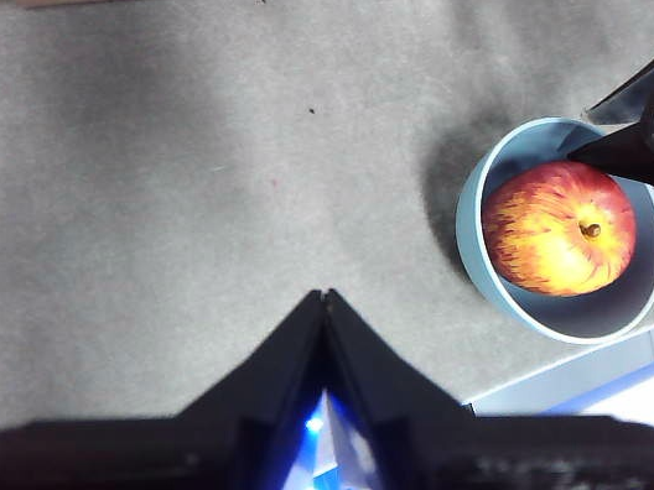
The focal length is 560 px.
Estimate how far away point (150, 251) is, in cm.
28.4
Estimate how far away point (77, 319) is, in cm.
26.8
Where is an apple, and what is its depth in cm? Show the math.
Location: (559, 220)
Edges: (558, 161), (558, 295)
Size in pixels = 295 − 161 = 134 px
Real size ≈ 7.1 cm
Distance from the camera = focal length × real size / size in pixels = 560 × 7.1 / 134 = 29.7 cm
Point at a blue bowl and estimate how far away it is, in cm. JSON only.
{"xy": [595, 317], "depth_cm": 31.2}
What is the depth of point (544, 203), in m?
0.289
